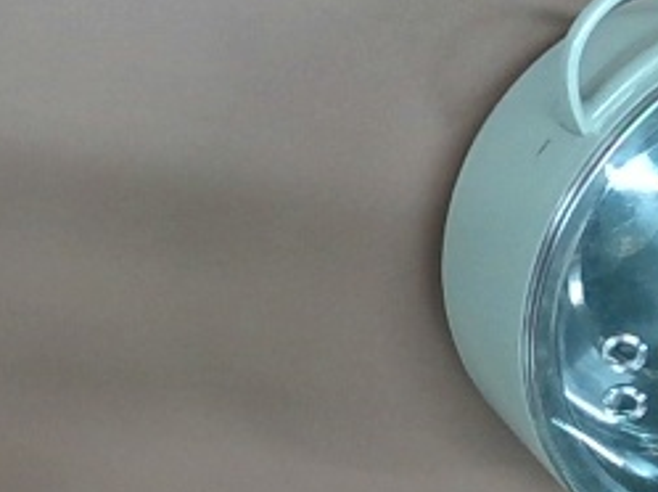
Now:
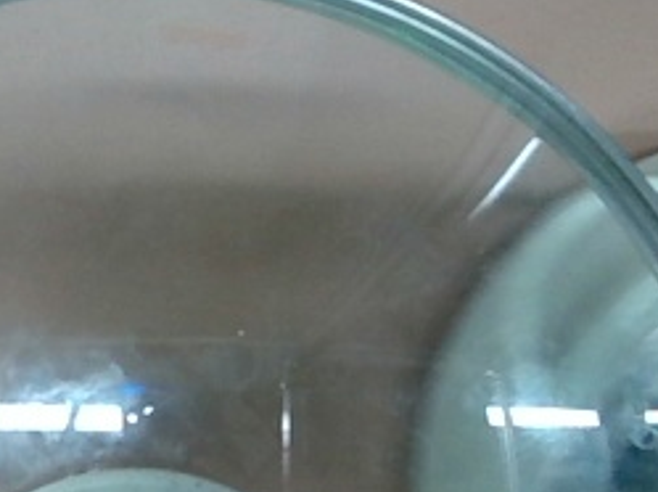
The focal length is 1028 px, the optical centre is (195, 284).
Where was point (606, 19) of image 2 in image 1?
out of view
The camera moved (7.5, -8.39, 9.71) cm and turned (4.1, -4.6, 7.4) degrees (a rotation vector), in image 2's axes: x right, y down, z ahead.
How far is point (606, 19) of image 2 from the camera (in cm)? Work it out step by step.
Match in image 1: out of view, so can't triangulate
Depth ≈ 37.3 cm
